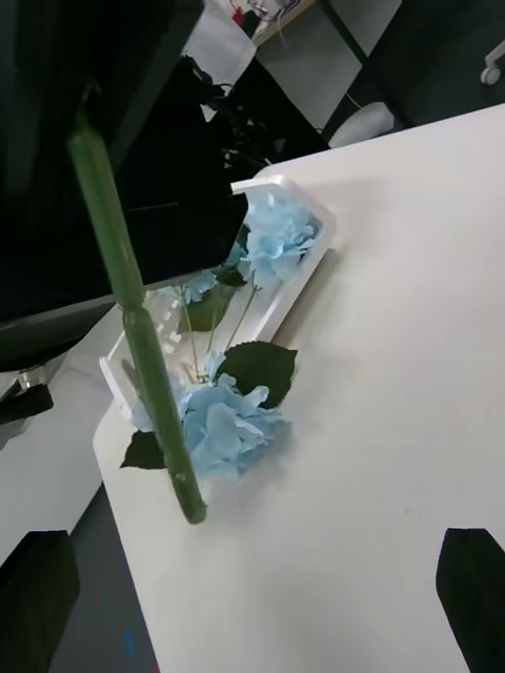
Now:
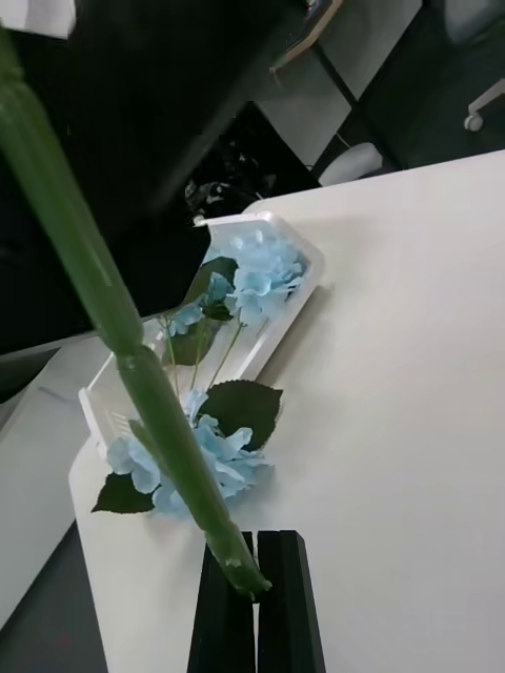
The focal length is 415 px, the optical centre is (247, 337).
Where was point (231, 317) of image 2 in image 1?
[245, 282]
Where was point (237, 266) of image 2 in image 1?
[249, 230]
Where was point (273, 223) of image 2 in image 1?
[284, 186]
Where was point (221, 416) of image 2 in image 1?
[239, 376]
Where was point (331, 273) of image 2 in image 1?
[343, 235]
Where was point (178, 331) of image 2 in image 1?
[193, 299]
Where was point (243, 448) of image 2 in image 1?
[260, 405]
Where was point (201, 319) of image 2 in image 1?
[215, 285]
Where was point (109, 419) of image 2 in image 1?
[130, 384]
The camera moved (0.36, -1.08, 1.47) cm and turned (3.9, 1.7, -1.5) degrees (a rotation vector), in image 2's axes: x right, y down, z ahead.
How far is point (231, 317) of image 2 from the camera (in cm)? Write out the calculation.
Same point in image 1: (245, 282)
Lens distortion: small
Without the rotation = (245, 282) rotated by (-3.9, -1.7, 1.5) degrees = (234, 310)
Disparity in y = 310 - 317 = -7 px, too small to triangulate
Depth by eye ~ 67.7 cm
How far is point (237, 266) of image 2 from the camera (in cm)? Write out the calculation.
Same point in image 1: (249, 230)
Lens distortion: small
Without the rotation = (249, 230) rotated by (-3.9, -1.7, 1.5) degrees = (239, 260)
Disparity in y = 260 - 266 = -6 px, too small to triangulate
Depth by eye ~ 51.1 cm
